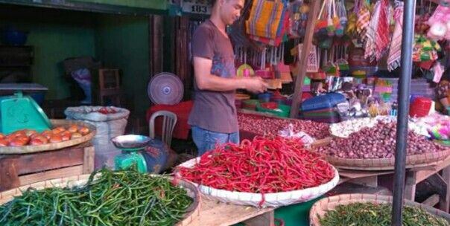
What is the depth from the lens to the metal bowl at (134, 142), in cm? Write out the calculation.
Edge pixels: (111, 141), (151, 139)
Real size across the line of sight ≈ 25.6 cm
Size in the image = √((151 - 111)² + (141 - 139)²) = 40 px
Focal length ≈ 380 px
Distance from the camera = focal length × real size / size in the image = 380 × 25.6 / 40 = 243.2 cm
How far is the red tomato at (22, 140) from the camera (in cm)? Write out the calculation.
Edge pixels: (13, 140), (29, 140)
Real size across the line of sight ≈ 10.4 cm
Size in the image = 29 - 13 = 16 px
Distance from the camera = focal length × real size / size in the image = 380 × 10.4 / 16 = 247.0 cm
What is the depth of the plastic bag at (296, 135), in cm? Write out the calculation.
Edge pixels: (282, 129), (315, 140)
Real size across the line of sight ≈ 30.6 cm
Size in the image = √((315 - 282)² + (140 - 129)²) = 35 px
Distance from the camera = focal length × real size / size in the image = 380 × 30.6 / 35 = 332.2 cm
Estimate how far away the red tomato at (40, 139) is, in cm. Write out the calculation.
Edge pixels: (30, 140), (47, 139)
Real size across the line of sight ≈ 11.4 cm
Size in the image = √((47 - 30)² + (140 - 139)²) = 17 px
Distance from the camera = focal length × real size / size in the image = 380 × 11.4 / 17 = 254.8 cm
